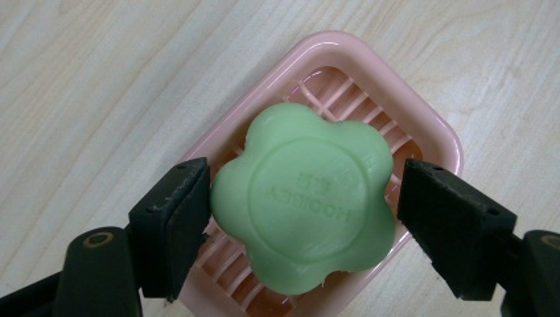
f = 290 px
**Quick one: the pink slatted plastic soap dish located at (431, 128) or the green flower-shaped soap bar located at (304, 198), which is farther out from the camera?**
the pink slatted plastic soap dish

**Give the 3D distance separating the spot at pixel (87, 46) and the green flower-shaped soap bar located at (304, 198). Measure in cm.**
14.3 centimeters

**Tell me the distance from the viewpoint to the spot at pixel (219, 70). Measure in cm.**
14.6 centimeters

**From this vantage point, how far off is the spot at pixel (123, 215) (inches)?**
5.6 inches

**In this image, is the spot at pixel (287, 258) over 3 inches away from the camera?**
yes

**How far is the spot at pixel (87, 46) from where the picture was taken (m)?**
0.146 meters

